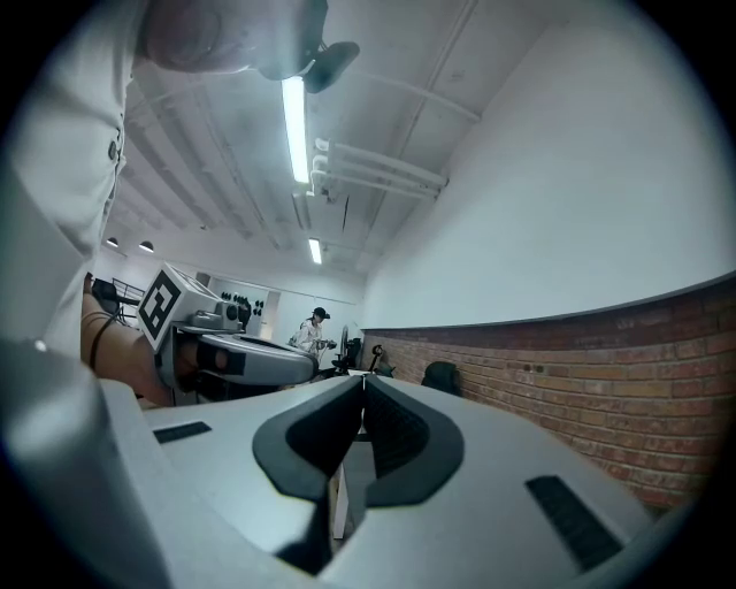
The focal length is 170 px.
How far is the point at [305, 151] from me, looking through this camera?
[1] 2.7 feet [2] 4.7 feet
Answer:
2
Camera distance of the point at [242, 275]?
[1] 8.3 feet [2] 15.1 feet
Answer:
2
Estimate how far from the lens the point at [267, 177] is.
[1] 4.7 feet [2] 7.8 feet
Answer:
2
Less than 14 feet between the lens and the point at [401, 292]?
[1] Yes [2] No
Answer:
1
What is the distance between the camera and the point at [308, 299]?
[1] 16.1 feet [2] 9.3 feet
Answer:
1
Which is closest to the camera between the point at [427, 232] and the point at [238, 199]?
[1] the point at [238, 199] [2] the point at [427, 232]
Answer:
2
Roughly how far is the point at [401, 292] from the point at [242, 275] in the actual scene?
[1] 8.7 feet [2] 2.5 feet [3] 4.7 feet [4] 16.2 feet
Answer:
4
